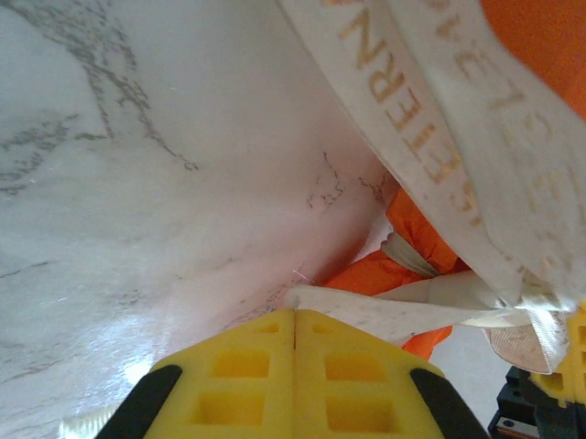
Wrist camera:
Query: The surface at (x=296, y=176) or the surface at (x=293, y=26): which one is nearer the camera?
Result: I'd say the surface at (x=293, y=26).
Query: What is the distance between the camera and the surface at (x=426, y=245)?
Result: Roughly 5.3 inches.
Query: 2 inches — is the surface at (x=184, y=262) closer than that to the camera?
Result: No
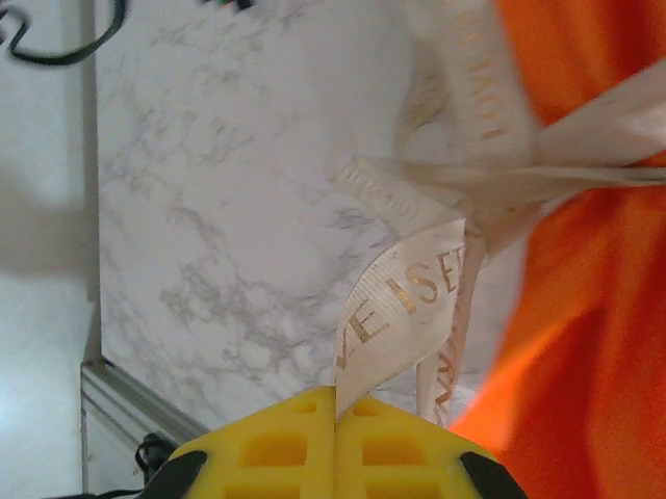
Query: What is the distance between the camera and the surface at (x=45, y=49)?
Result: Roughly 20.6 inches.
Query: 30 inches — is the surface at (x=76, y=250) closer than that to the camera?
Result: Yes
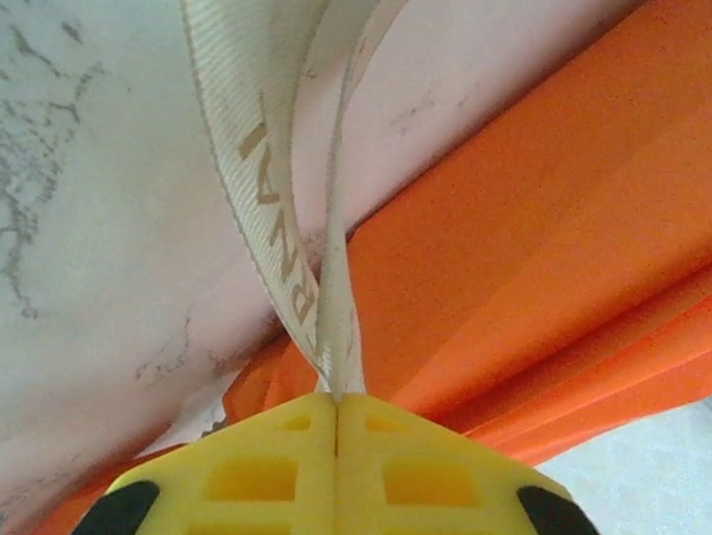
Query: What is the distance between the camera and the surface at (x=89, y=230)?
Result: Roughly 3.2 inches.
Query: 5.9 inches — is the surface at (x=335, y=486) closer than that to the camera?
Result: Yes
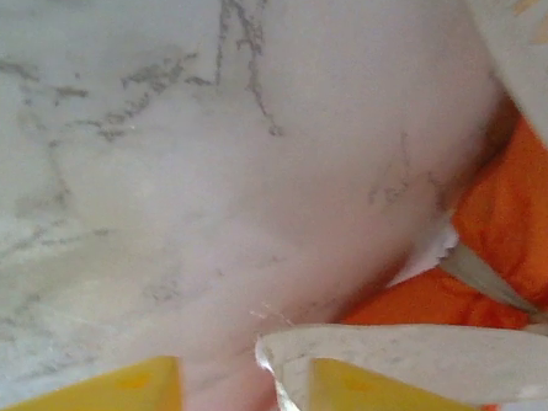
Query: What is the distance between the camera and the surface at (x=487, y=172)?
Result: Roughly 6.2 inches.
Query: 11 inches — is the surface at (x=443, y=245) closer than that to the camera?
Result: Yes
